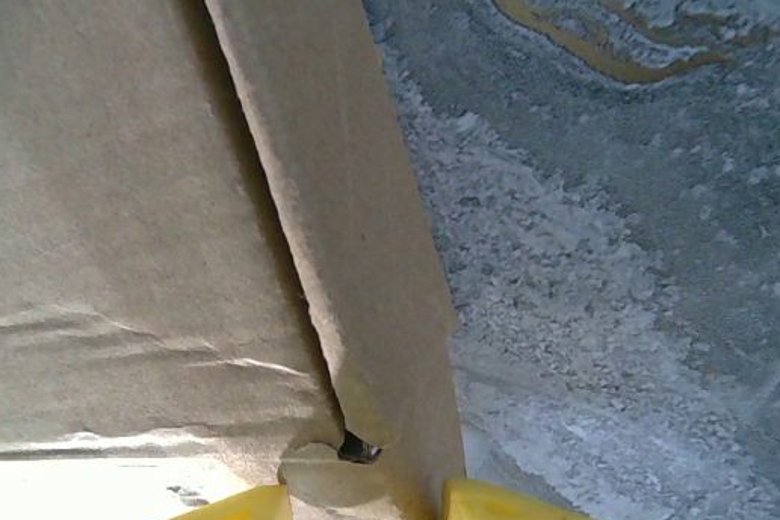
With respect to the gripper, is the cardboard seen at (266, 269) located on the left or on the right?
Left
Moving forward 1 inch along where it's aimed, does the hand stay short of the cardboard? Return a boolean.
False
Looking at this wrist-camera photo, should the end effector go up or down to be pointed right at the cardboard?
Up
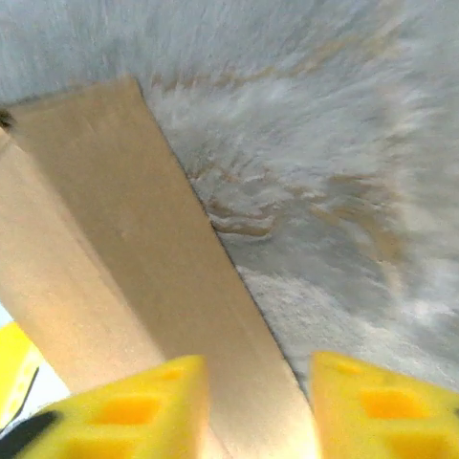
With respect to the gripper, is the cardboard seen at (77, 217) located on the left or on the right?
Left
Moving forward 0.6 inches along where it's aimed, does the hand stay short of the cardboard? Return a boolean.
True
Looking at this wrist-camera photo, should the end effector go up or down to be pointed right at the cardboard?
Up
